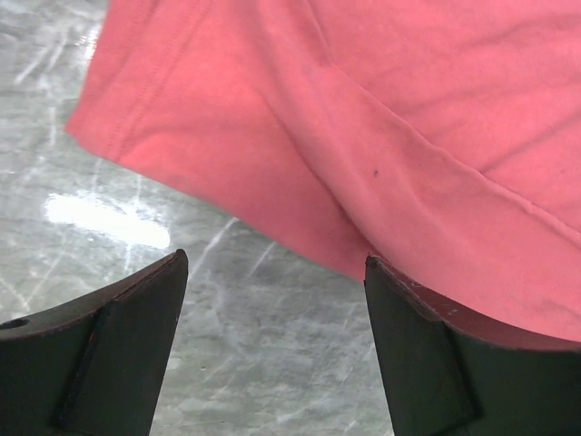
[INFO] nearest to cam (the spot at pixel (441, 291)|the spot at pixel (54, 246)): the spot at pixel (54, 246)
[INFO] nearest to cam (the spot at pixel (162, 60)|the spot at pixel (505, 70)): the spot at pixel (162, 60)
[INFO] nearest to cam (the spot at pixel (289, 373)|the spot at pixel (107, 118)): the spot at pixel (107, 118)
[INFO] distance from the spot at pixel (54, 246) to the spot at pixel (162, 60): 0.12 m
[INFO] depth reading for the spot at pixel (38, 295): 0.20 m
